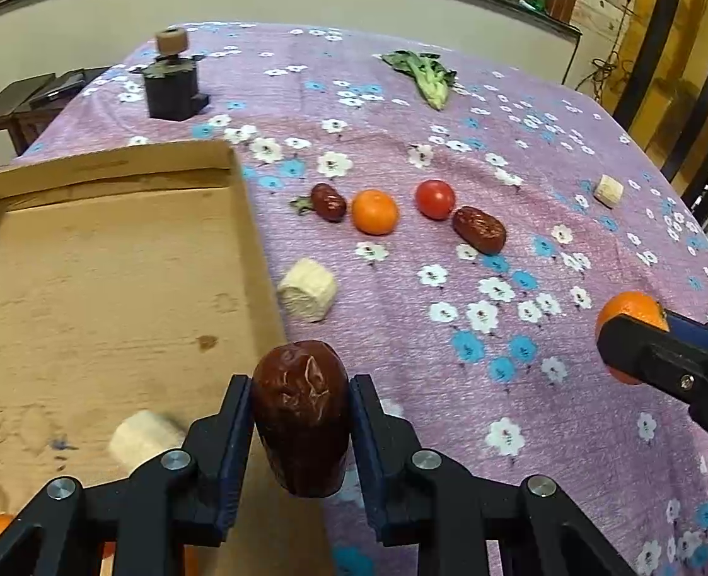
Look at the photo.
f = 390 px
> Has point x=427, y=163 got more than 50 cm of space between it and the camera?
no
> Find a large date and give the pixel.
x=478, y=229
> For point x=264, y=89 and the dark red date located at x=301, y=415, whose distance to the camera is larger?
point x=264, y=89
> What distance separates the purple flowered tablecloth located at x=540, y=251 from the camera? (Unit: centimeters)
29.3 cm
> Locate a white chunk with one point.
x=308, y=289
